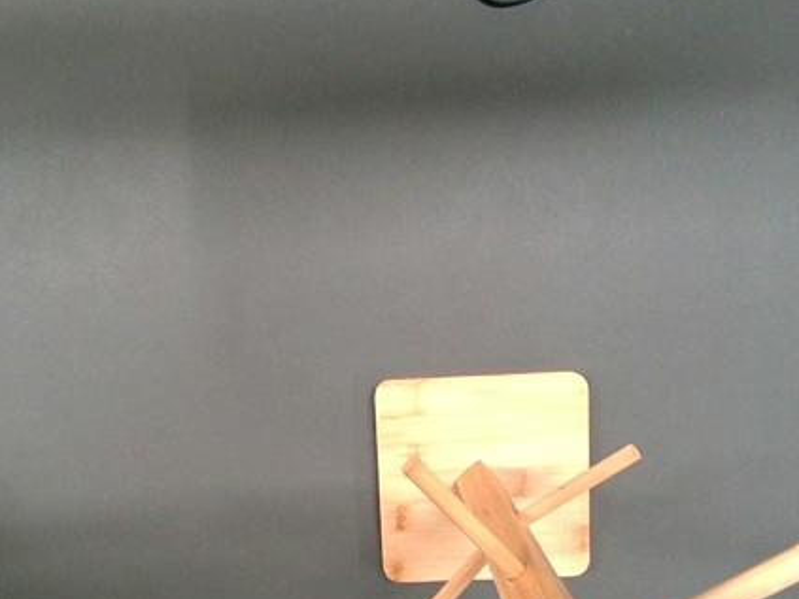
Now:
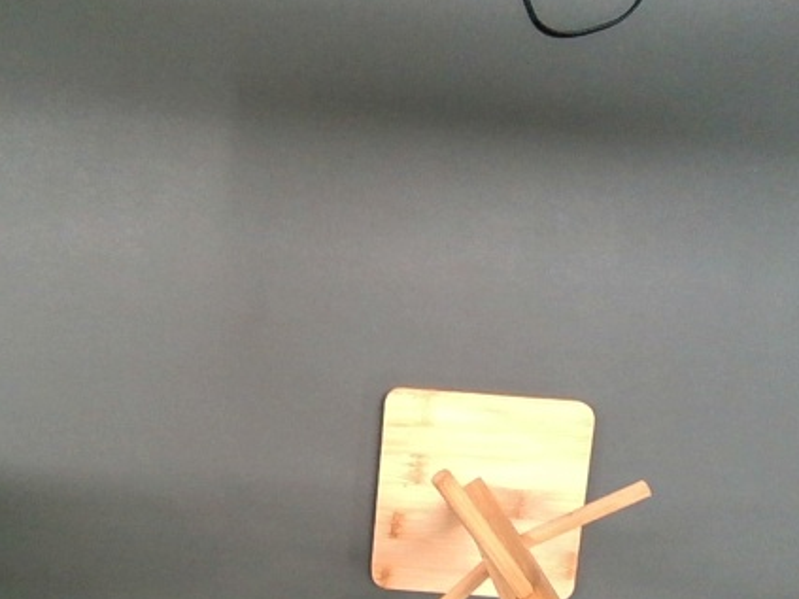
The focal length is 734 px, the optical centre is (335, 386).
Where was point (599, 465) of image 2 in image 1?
[600, 433]
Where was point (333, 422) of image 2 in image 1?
[326, 421]
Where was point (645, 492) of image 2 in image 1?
[634, 455]
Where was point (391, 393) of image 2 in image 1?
[380, 387]
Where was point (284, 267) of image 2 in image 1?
[258, 274]
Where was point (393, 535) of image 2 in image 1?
[400, 528]
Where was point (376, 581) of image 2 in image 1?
[389, 575]
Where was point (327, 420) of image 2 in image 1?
[320, 420]
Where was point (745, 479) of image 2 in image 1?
[751, 429]
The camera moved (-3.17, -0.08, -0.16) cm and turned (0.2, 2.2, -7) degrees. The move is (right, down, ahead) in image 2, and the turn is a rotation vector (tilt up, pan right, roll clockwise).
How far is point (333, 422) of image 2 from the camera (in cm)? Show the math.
Same point in image 1: (326, 421)
Lens distortion: small
Corrected for the turn = (326, 421) rotated by (-0.2, -2.2, 7) degrees = (293, 421)
Shift in x = 293 - 333 = -40 px
Pixels from centre = 293 - 335 = -42 px
Depth = (focal length × move right - pixels from centre × move ahead) / shift = (734 × (-3.17) - (-42) × (-0.16)) / (-40) = (-2326.78 - 6.72) / (-40) = -2333.5 / (-40) = 58.3 cm
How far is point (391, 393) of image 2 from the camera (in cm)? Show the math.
Same point in image 1: (380, 387)
Lens distortion: small
Corrected for the turn = (380, 387) rotated by (-0.2, -2.2, 7) degrees = (351, 393)
Shift in x = 351 - 391 = -40 px
Pixels from centre = 351 - 335 = 16 px
Depth = (focal length × move right - pixels from centre × move ahead) / shift = (734 × (-3.17) - 16 × (-0.16)) / (-40) = (-2326.78 - (-2.56)) / (-40) = -2324.22 / (-40) = 58.1 cm
